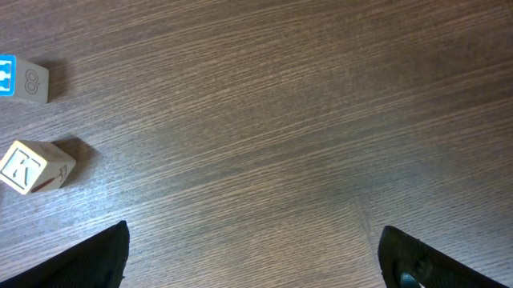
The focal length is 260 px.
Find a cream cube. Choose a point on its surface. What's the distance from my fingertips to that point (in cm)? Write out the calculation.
Where the fingertips would meet: pixel (253, 238), depth ~ 9.5 cm
Cream cube: pixel (36, 165), depth ~ 18.5 cm
Ahead = object depth - fingertip depth = 18.5 - 9.5 = 9.0 cm
Right of the fingertips ~ -15.6 cm
Down from the fingertips ~ -1.9 cm
Distance = sqrt(ahead**2 + right**2 + down**2) = sqrt(9.0**2 + (-15.6)**2 + (-1.9)**2) = 18.1 cm
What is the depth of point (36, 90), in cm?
20.8
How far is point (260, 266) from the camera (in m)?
0.207
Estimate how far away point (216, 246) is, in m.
0.209
